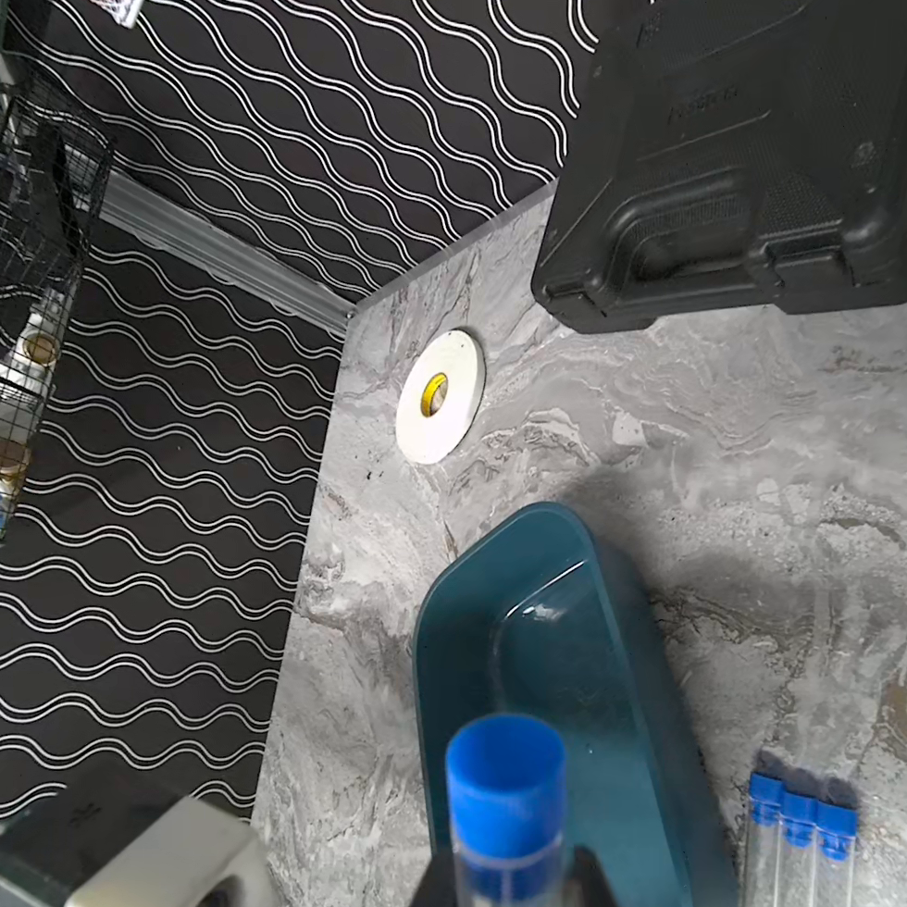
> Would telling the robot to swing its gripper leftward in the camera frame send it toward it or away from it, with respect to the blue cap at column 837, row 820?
away from it
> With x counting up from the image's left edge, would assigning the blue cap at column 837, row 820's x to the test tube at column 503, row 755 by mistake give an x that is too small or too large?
too large
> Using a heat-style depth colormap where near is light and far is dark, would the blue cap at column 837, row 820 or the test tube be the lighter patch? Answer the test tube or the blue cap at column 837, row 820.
the test tube
